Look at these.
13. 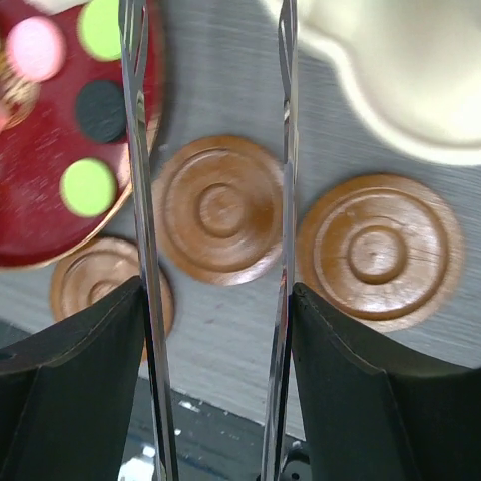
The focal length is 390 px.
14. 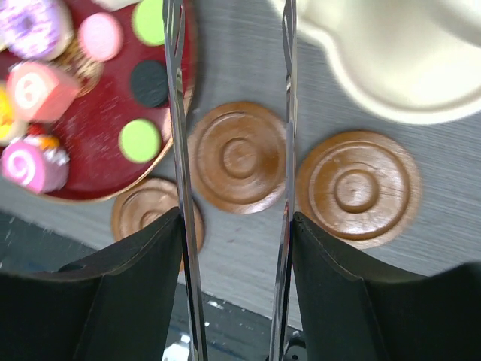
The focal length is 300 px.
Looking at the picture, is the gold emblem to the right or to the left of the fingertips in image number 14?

left

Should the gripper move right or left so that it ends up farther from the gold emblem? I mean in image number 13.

right

